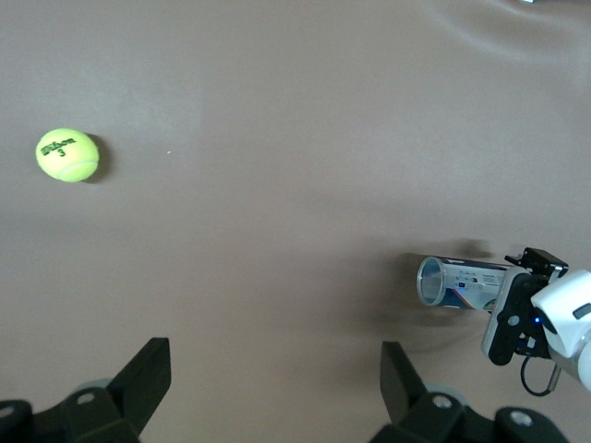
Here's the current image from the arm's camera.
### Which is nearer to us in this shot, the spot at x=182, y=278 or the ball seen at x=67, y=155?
Of the spot at x=182, y=278 and the ball seen at x=67, y=155, the shallower in depth is the ball seen at x=67, y=155.

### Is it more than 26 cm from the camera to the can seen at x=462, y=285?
yes

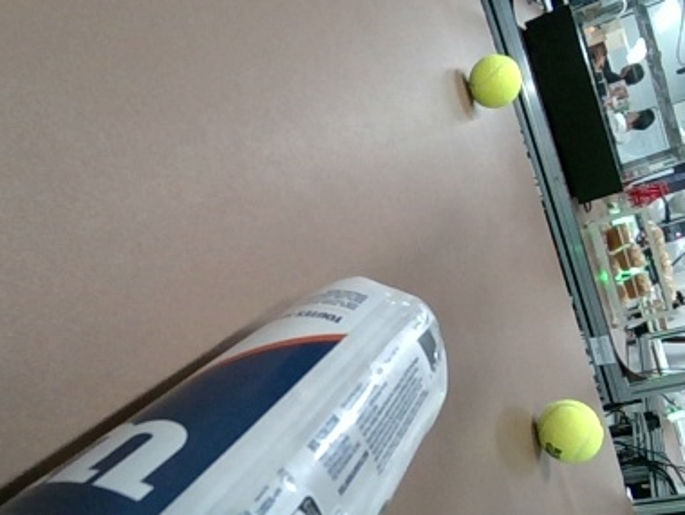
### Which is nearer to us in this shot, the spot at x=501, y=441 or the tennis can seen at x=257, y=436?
Of the spot at x=501, y=441 and the tennis can seen at x=257, y=436, the shallower in depth is the tennis can seen at x=257, y=436.

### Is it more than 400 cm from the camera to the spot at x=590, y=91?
no

